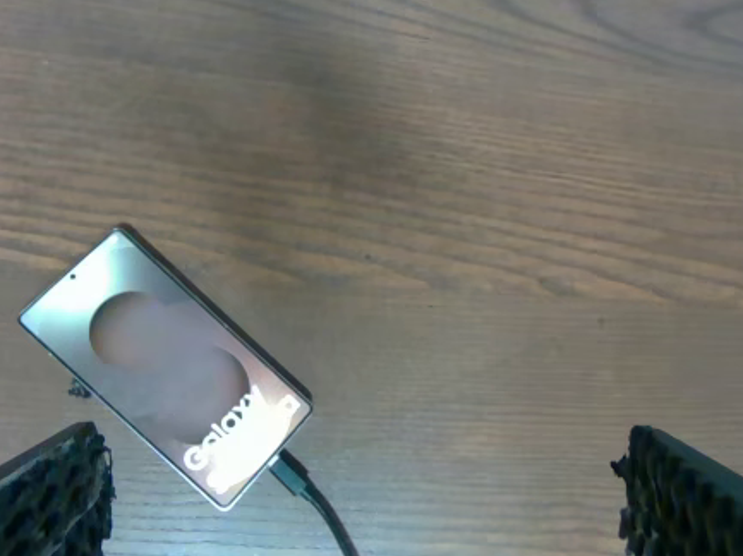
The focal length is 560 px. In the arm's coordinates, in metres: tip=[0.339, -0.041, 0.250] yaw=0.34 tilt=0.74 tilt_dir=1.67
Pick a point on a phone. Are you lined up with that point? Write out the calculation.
Phone: at (127, 323)
Spot straight below the gripper: (288, 423)
Error right in the picture ≈ -0.097 m
Error up in the picture ≈ 0.056 m
Picture right, in the arm's axes = (cos(yaw), sin(yaw)) = (cos(0.34), sin(0.34)) = (0.943, 0.333)
Picture up, in the arm's axes = (-sin(yaw), cos(yaw)) = (-0.333, 0.943)
Move = error right * picture right + error up * picture up = -0.097 * (0.943, 0.333) + 0.056 * (-0.333, 0.943) = (-0.110, 0.021) m
Goal = tip + move = (0.339, -0.041) + (-0.110, 0.021) = (0.229, -0.020) m
Length of the move = sqrt((-0.110)^2 + 0.021^2) = 0.112 m
Lined up (within 0.02 m)? 0.112 >= 0.02, so no
